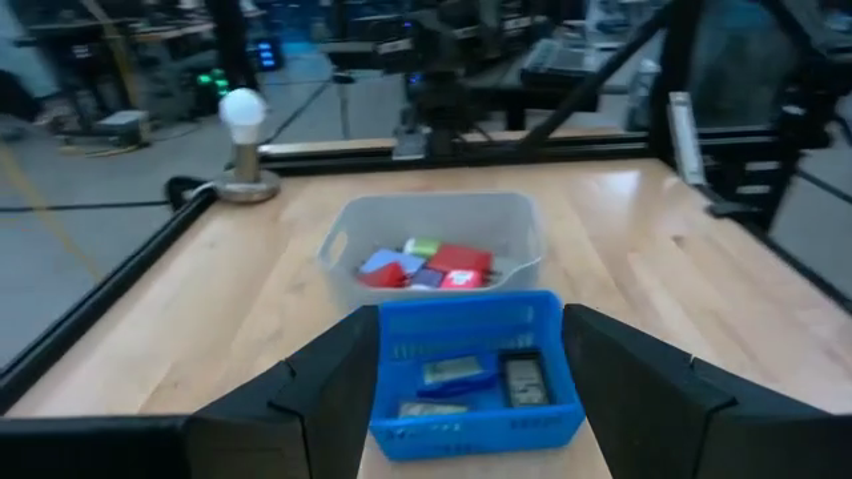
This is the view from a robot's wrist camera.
To point right at the blue ribbed tray at pixel (474, 369), I need to shift twenty-four millimetres right and one hundred fifty millimetres down.
In this image, the depth of the blue ribbed tray at pixel (474, 369) is roughly three hundred thirty-five millimetres.
